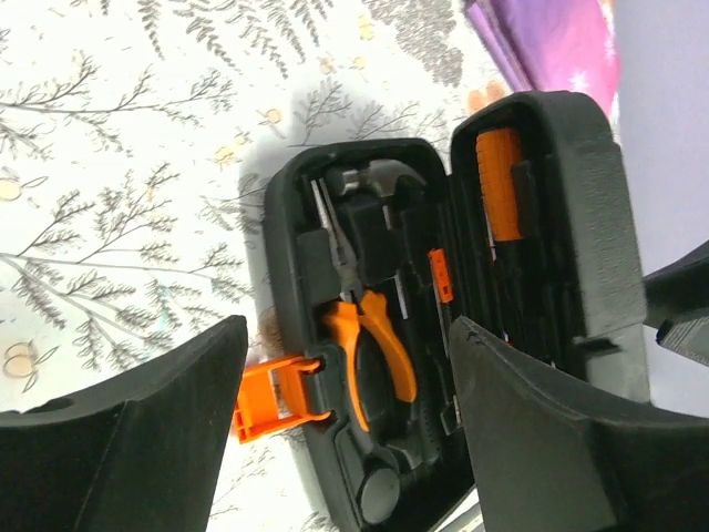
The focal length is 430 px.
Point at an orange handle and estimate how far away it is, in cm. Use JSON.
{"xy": [374, 320], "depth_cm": 25.7}
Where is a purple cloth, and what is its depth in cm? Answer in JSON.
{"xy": [547, 44], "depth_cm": 46.0}
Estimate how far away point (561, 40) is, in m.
0.480
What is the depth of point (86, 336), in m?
0.182
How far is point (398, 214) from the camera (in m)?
0.277
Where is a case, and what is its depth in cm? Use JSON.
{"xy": [584, 277], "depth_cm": 17.5}
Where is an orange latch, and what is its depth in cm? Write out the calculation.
Pixel: (257, 416)
Edge pixels: (266, 361), (285, 428)
Span in the image = √((285 - 266)² + (428 - 361)²) = 70 px
Real span ≈ 3.9 cm
Depth = focal length × real span / span in the image = 430 × 3.9 / 70 = 24.0 cm
